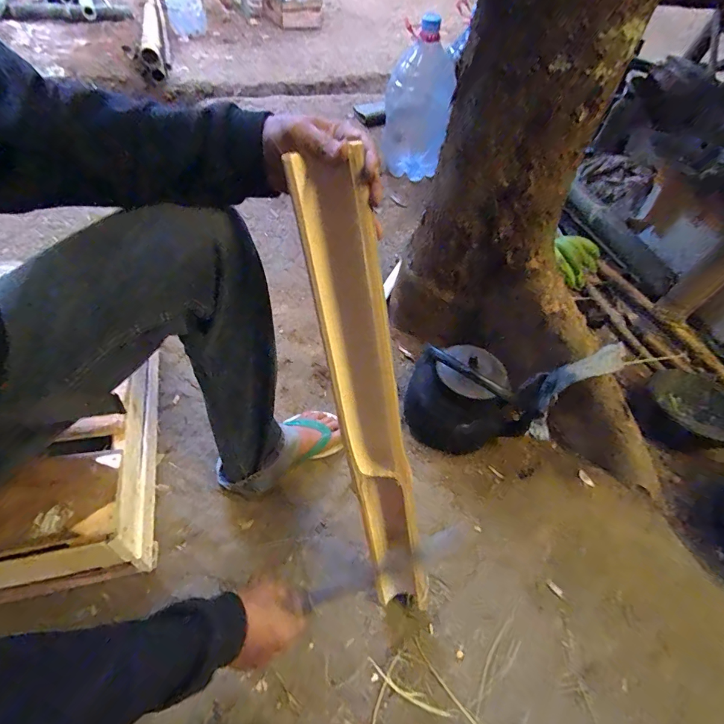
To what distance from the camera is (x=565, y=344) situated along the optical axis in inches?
28.00

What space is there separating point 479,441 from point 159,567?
1.938 feet

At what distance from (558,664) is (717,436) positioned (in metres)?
0.532

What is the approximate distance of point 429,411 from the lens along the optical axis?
2.499 ft

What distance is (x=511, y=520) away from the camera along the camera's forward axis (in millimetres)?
680

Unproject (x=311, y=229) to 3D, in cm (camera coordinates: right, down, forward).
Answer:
(-4.7, -12.2, 34.5)

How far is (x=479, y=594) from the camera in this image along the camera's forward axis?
0.607 m

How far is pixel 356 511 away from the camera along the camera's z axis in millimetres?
667

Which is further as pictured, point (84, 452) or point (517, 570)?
point (517, 570)

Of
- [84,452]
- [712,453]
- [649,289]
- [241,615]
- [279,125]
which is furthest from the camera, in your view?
[649,289]

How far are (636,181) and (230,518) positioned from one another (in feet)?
5.612

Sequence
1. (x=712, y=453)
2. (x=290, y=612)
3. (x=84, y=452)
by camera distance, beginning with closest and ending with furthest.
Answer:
(x=290, y=612), (x=84, y=452), (x=712, y=453)

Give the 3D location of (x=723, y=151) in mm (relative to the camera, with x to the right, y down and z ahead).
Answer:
(1613, -940, 1684)

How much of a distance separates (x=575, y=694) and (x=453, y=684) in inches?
7.19

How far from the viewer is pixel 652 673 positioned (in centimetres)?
56.9

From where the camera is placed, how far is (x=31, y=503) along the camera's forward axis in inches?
17.43

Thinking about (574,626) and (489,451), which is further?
(489,451)

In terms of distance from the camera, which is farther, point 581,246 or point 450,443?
point 581,246

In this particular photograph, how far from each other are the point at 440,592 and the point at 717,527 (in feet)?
1.706

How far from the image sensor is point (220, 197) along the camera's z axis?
1.270 feet

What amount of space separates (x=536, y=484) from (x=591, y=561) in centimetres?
14.6

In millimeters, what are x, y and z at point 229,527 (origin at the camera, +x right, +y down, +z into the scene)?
(-226, 282, 642)

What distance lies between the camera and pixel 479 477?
0.733 metres
